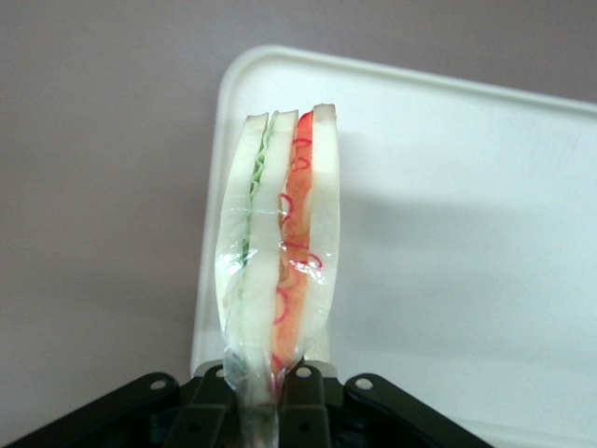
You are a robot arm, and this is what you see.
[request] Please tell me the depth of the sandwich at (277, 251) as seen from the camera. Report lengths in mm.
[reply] About 125 millimetres from the camera.
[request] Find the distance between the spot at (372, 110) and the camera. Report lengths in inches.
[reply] 9.3 inches.
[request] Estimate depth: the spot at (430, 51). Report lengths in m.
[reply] Its depth is about 0.227 metres.
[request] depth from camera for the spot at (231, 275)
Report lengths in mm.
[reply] The depth is 122 millimetres.
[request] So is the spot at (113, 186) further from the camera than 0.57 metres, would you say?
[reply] No
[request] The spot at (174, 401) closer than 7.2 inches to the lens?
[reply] Yes
